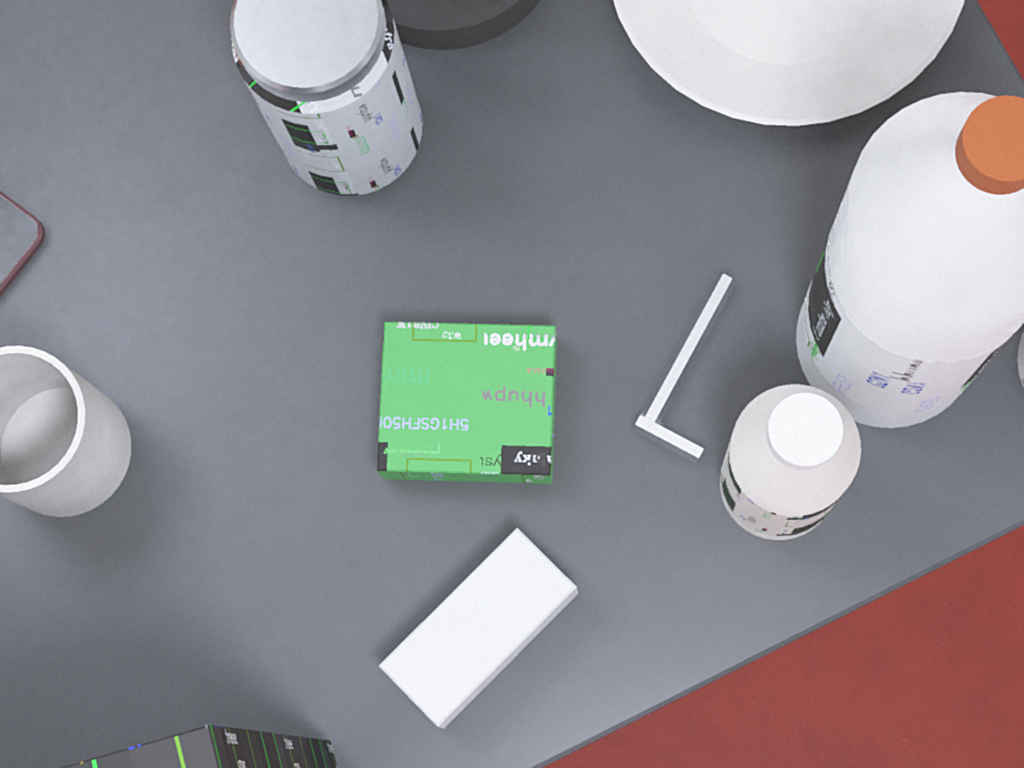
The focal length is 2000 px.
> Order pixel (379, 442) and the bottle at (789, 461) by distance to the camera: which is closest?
the bottle at (789, 461)
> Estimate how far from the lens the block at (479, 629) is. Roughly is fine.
92 cm
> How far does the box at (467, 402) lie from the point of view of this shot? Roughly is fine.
95 cm
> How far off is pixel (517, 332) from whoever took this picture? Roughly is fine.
95 cm
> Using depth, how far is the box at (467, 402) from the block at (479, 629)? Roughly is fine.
11 cm
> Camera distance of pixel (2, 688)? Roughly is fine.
96 cm
